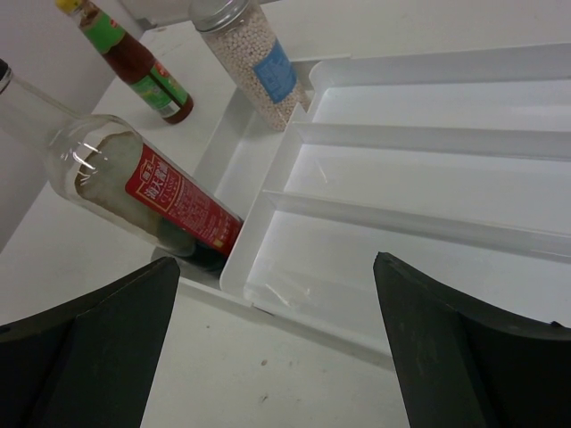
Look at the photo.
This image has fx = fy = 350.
Question: i need the depth for the point at [421, 54]
Measure in mm.
Answer: 323

Question: What's the distance from my viewpoint to the point at [322, 307], in mm?
Answer: 293

Question: Can you measure the point at [322, 307] to the point at [188, 185], in mm?
Answer: 146

Question: what depth is the point at [392, 144] at
Measure in mm.
Answer: 330

Question: What's the spatial distance between the point at [452, 248] and the point at [91, 18], in mm?
Answer: 440

Question: Depth of the point at [488, 115] from the viewer, in mm?
Answer: 305

Question: Tell me the distance from the viewpoint to the point at [91, 18]. Measure in mm.
Answer: 387

Question: depth from camera for the point at [188, 185]
Measure in mm.
Answer: 271

